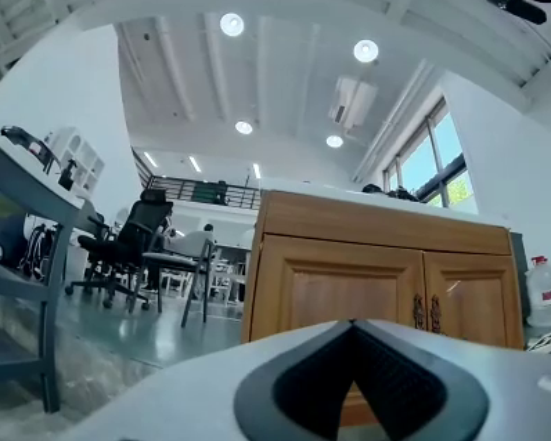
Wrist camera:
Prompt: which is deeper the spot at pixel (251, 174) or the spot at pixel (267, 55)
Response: The spot at pixel (251, 174)

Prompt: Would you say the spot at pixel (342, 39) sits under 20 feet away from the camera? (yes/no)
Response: Yes

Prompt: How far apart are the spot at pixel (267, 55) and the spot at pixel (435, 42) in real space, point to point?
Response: 16.6 feet

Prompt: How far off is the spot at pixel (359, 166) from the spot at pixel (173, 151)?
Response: 22.0 feet

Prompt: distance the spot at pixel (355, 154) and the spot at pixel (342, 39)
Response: 13.3 feet

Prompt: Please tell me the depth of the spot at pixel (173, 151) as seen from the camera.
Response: 25.1 feet

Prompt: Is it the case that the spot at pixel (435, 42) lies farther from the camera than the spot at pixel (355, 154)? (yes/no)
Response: No

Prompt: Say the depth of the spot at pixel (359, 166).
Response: 21.7 feet

